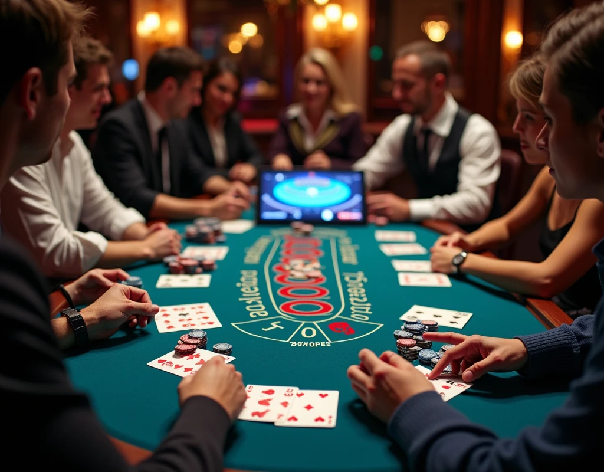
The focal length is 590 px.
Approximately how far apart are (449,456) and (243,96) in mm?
7766

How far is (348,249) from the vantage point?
2693 millimetres

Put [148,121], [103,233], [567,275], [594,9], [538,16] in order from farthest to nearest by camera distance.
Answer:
[538,16]
[148,121]
[103,233]
[567,275]
[594,9]

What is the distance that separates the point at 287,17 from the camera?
7.85m

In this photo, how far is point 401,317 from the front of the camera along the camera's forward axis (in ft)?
6.04

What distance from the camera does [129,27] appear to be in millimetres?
8148

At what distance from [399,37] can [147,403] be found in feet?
24.7

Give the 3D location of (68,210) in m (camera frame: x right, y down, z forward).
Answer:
(-1.05, -0.12, 2.66)

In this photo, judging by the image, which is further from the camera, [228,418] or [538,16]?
[538,16]

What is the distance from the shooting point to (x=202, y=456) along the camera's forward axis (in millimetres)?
1005

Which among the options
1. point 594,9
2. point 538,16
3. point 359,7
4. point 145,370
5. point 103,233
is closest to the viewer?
point 594,9

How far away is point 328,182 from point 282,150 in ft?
5.47

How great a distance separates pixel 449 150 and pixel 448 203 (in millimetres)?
450

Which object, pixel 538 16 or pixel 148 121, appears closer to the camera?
pixel 148 121

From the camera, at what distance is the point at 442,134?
362 cm

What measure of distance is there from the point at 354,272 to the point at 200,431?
4.41 feet

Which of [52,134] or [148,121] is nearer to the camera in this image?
[52,134]

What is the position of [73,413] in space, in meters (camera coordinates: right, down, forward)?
(-0.31, 0.24, 0.81)

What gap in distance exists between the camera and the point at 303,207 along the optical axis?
3.19m

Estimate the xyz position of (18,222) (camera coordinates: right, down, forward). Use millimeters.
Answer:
(-1047, -49, 2180)

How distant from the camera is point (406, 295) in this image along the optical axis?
6.75 ft

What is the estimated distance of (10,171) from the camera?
1082 mm

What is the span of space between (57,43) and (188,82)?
2.67m
